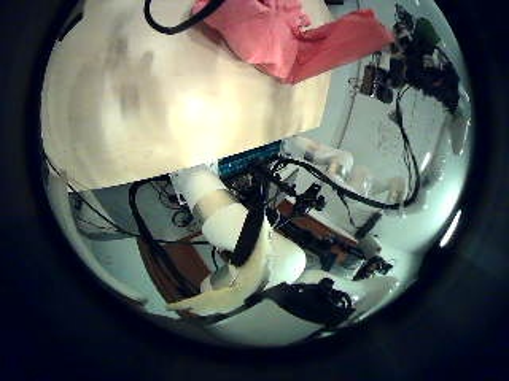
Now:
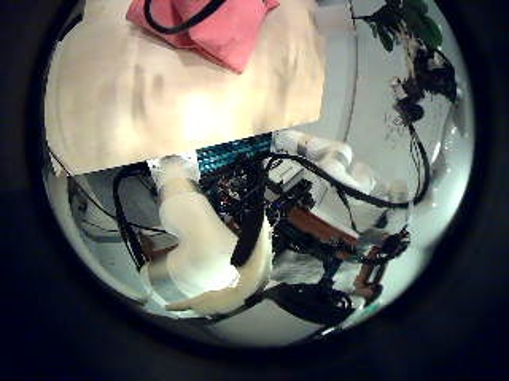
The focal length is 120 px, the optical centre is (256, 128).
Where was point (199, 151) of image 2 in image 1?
[220, 159]
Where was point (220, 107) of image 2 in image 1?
[247, 117]
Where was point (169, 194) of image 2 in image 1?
[213, 209]
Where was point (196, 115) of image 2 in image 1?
[226, 125]
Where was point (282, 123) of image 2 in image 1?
[292, 130]
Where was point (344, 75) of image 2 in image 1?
[344, 83]
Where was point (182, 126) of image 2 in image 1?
[212, 136]
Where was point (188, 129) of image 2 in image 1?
[218, 139]
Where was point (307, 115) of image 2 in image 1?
[311, 122]
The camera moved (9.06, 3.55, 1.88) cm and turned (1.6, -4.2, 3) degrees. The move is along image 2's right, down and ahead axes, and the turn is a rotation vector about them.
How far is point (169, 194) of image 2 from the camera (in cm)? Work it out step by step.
Match in image 1: (213, 209)
Lens distortion: too large to triangulate
Depth ≈ 15.2 cm
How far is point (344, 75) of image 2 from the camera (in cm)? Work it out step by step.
Match in image 1: (344, 83)
Lens distortion: too large to triangulate
Depth ≈ 88.7 cm
